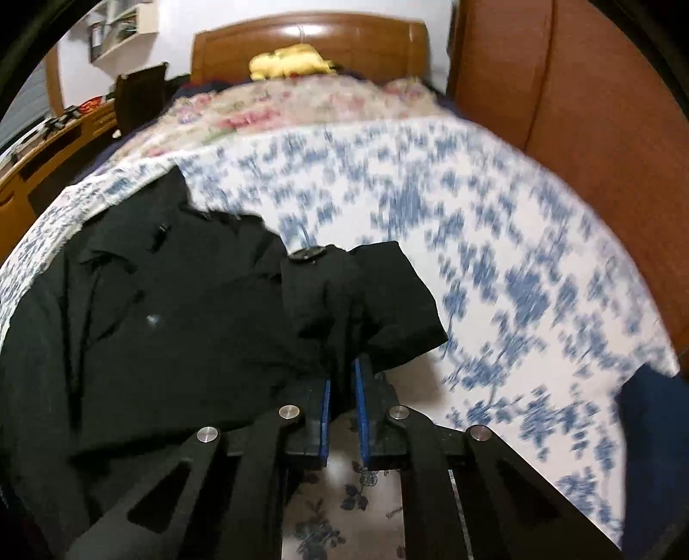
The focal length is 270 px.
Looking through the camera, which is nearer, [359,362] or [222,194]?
[359,362]

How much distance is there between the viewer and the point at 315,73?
945 millimetres

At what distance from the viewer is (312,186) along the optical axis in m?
0.326

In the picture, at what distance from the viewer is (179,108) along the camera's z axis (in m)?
0.856

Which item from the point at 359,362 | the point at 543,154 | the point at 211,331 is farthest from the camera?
the point at 543,154

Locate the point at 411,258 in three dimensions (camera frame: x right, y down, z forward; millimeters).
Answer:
(62, -34, 239)

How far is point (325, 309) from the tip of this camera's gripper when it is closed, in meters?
0.032

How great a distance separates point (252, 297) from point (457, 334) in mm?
156

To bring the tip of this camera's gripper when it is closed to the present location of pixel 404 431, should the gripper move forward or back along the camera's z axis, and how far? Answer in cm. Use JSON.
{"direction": "back", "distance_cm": 5.7}

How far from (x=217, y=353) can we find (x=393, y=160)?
345 mm

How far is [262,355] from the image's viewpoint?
155 millimetres

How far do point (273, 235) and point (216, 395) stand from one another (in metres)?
0.161

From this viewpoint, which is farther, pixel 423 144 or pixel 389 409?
pixel 423 144

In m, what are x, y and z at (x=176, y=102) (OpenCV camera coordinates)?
(-0.865, -0.994, 0.894)

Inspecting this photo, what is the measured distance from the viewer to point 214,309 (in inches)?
7.32

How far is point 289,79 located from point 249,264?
123.9 centimetres

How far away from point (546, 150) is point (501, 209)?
1.629ft

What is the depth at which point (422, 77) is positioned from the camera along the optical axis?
3.423ft

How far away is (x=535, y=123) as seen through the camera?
1.607 feet

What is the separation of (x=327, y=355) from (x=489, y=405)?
12.4 centimetres

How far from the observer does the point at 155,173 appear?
1.318 feet

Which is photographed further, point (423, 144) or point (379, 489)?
point (423, 144)

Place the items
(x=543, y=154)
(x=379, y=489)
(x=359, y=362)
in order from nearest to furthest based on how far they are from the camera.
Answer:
(x=359, y=362), (x=379, y=489), (x=543, y=154)

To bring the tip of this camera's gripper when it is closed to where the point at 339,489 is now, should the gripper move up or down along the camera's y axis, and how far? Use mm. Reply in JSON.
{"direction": "down", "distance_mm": 86}

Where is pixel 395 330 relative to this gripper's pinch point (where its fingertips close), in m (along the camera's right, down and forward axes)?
(0.025, -0.019, 0.006)

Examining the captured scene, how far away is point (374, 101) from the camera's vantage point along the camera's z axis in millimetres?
731

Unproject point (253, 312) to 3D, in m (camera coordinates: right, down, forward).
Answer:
(-0.063, 0.012, 0.178)
